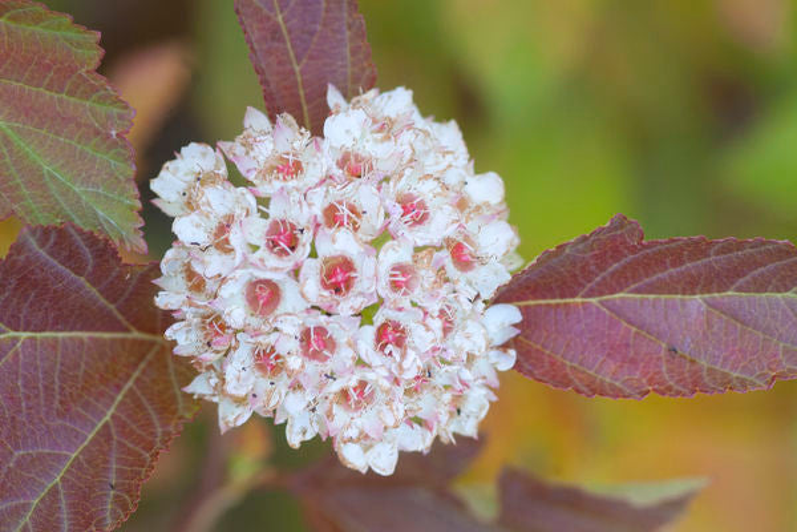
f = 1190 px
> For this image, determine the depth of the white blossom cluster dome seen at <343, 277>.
128 millimeters
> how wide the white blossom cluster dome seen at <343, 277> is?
44 millimeters
